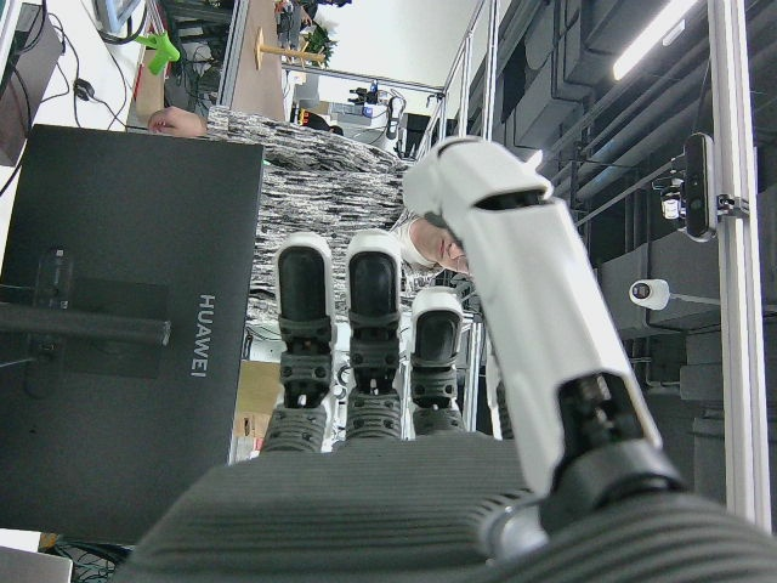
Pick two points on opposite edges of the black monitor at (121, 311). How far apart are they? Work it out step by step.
True size: about 53.0 cm
Edge pixels: (96, 539), (141, 133)
Size in the image = sqrt((141 - 96)^2 + (539 - 133)^2) = 408 px
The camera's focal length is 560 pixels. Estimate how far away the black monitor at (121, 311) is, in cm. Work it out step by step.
Depth = focal length * true size / size in the image = 560 * 53.0 / 408 = 72.7 cm
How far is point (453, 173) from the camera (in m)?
0.137
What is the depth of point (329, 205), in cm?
147.6
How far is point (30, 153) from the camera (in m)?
0.758
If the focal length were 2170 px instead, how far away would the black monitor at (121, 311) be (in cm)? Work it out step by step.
Depth = focal length * true size / size in the image = 2170 * 53.0 / 408 = 281.9 cm
